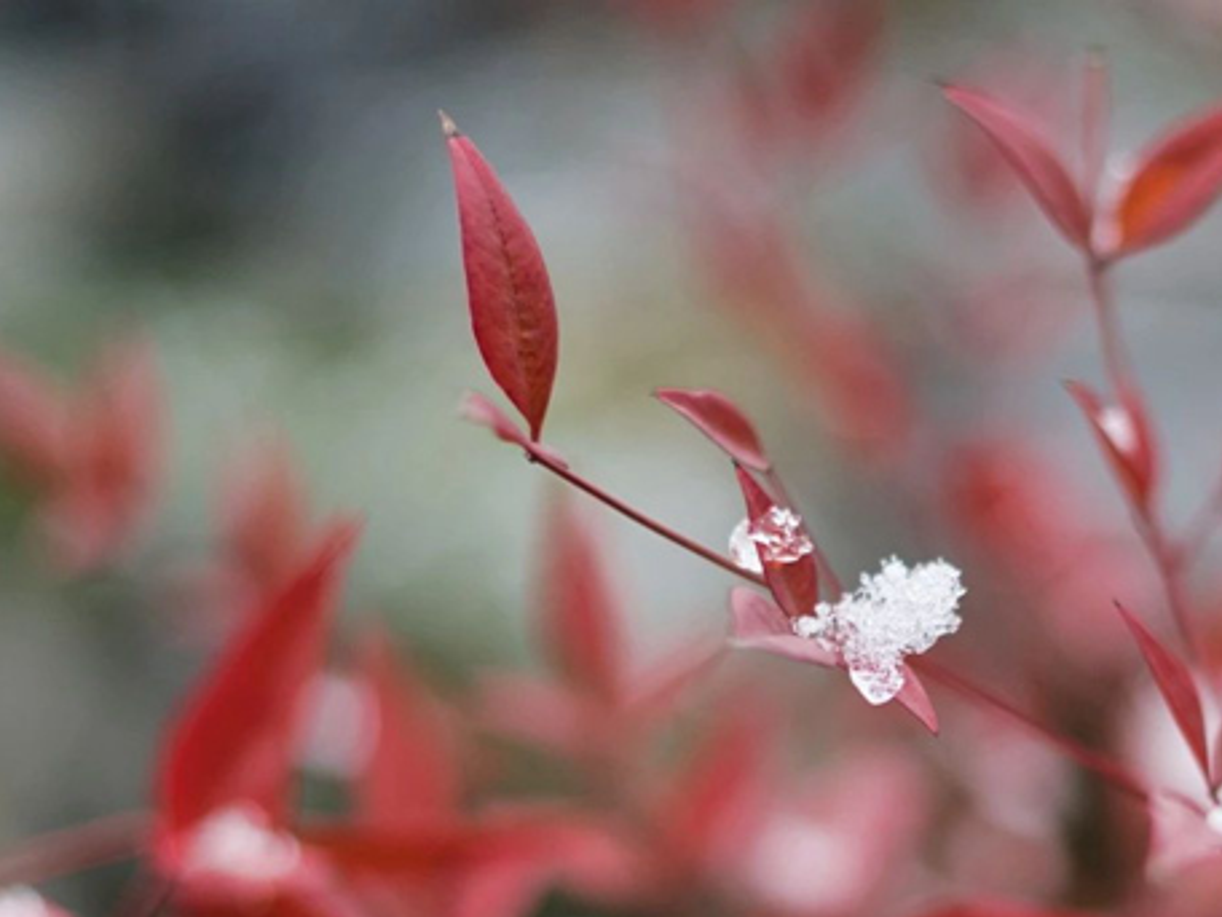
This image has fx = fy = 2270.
Query: How far is the thin branch near (644,518) from where the picture was taken? Say it as you would aloud.
Result: twenty centimetres
